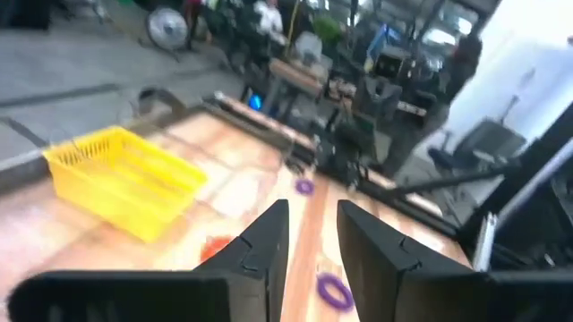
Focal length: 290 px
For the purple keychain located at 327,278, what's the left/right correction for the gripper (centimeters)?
4.4 centimeters to the right

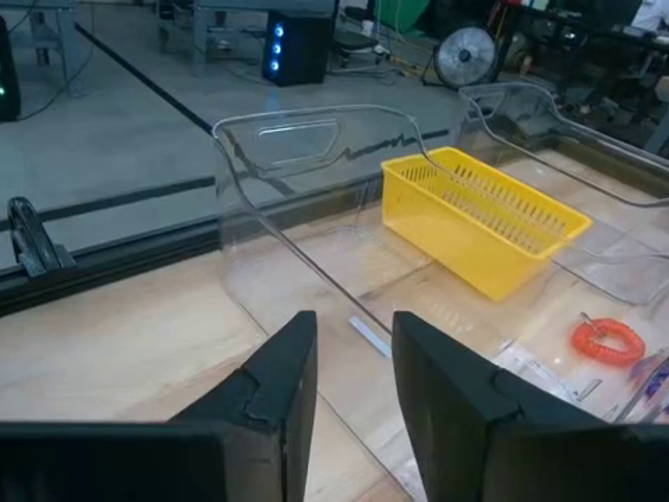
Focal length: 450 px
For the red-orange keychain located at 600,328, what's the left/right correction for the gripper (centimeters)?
20.8 centimeters to the right

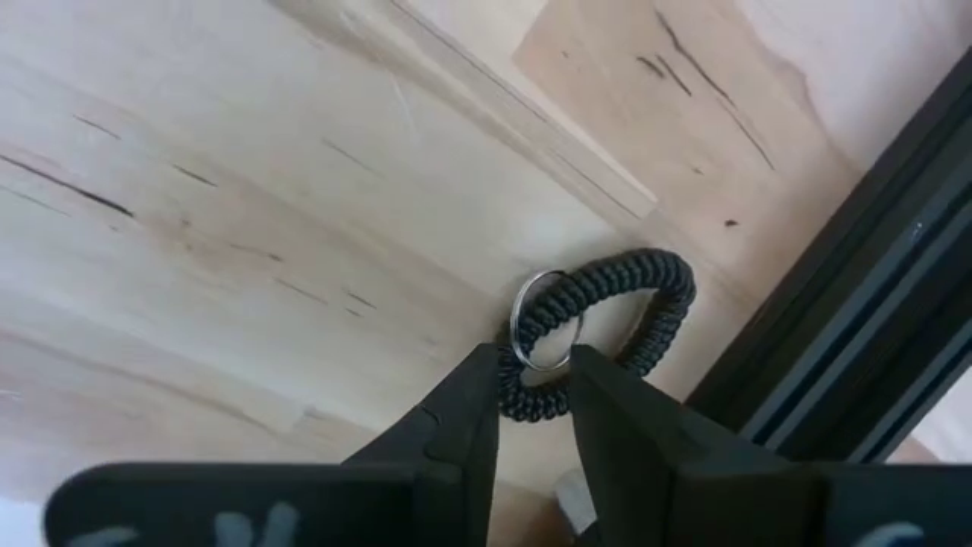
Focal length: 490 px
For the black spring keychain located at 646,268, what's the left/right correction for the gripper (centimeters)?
2.9 centimeters to the right

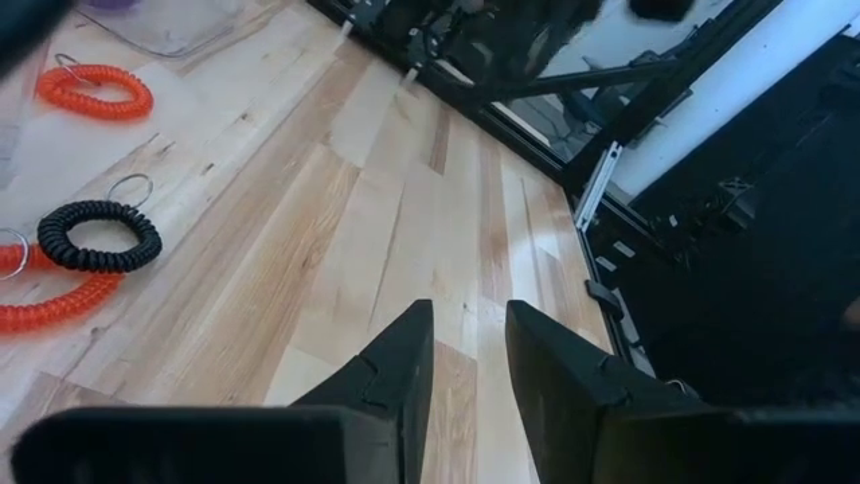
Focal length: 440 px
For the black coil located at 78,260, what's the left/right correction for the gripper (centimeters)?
16.3 centimeters to the left

